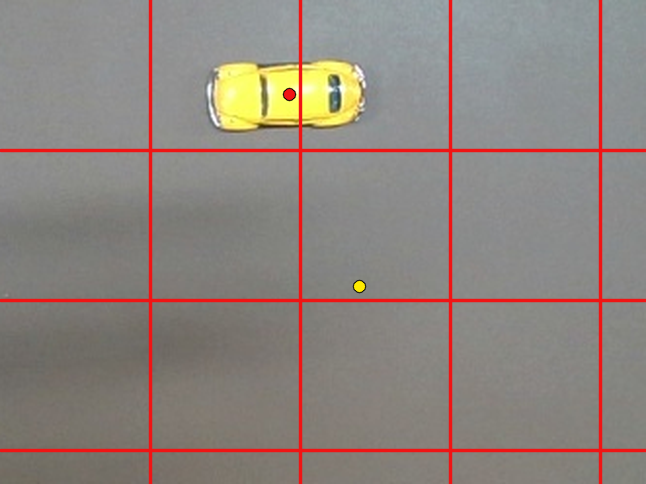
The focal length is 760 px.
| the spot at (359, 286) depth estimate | 23.1 in |
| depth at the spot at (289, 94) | 20.4 in |
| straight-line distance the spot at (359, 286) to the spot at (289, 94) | 6.2 in |
